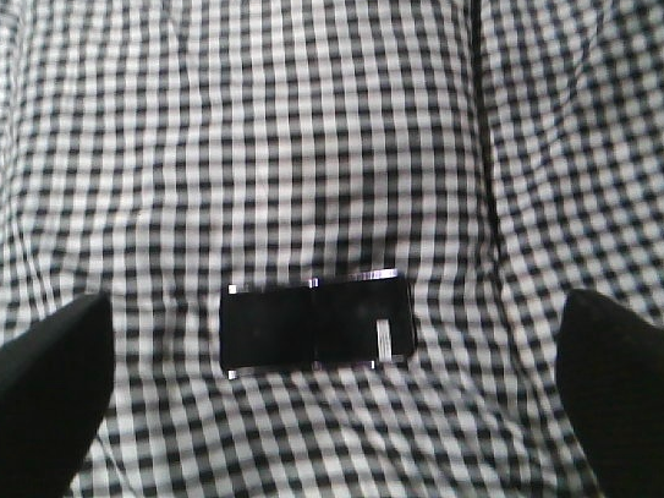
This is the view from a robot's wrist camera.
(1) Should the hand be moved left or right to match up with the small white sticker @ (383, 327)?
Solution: Right.
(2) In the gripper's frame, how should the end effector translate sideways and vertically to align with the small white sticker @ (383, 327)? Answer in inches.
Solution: Right: 1.5 inches and down: 9.1 inches.
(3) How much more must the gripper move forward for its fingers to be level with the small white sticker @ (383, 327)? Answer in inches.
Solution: About 13.4 inches.
